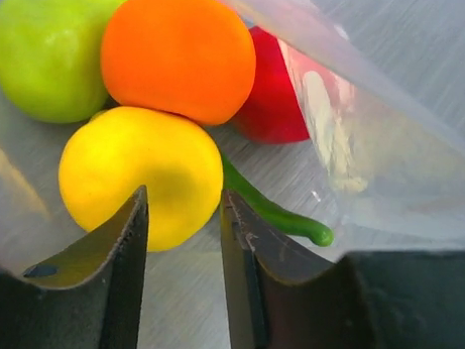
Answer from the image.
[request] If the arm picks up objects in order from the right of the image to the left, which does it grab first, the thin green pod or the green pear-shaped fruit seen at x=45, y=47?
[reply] the thin green pod
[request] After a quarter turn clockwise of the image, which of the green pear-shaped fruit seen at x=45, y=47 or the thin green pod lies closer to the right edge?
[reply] the green pear-shaped fruit
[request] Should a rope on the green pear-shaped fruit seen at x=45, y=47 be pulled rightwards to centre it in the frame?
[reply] yes
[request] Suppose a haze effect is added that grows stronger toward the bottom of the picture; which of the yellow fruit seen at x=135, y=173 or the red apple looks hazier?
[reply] the yellow fruit
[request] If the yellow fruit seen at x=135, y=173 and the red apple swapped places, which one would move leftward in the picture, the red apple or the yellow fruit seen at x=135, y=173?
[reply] the red apple
